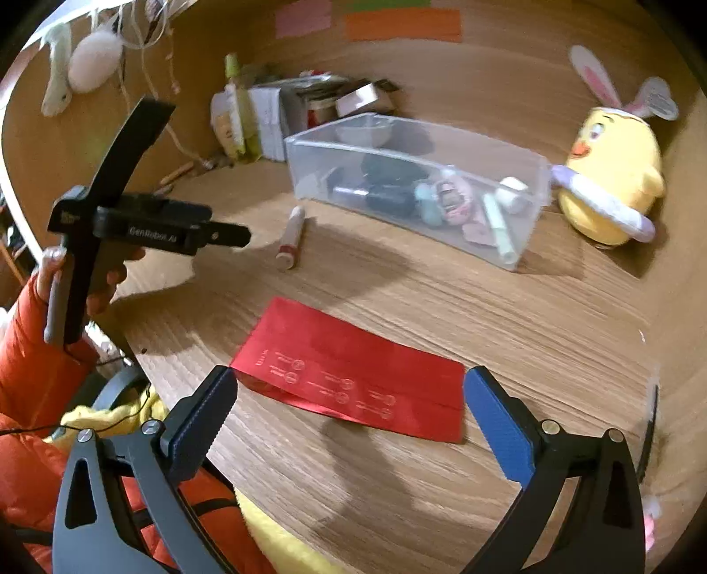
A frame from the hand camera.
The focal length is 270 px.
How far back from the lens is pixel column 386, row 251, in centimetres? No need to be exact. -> It's 23 cm away.
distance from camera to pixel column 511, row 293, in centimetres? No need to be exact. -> Estimated at 19 cm.
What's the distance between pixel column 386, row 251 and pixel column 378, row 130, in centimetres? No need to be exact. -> I'd say 23 cm.
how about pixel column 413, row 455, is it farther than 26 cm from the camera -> no
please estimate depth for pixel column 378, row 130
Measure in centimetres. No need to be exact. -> The camera is 35 cm from pixel column 378, row 130.
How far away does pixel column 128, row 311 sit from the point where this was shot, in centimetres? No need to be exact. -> It's about 20 cm away.
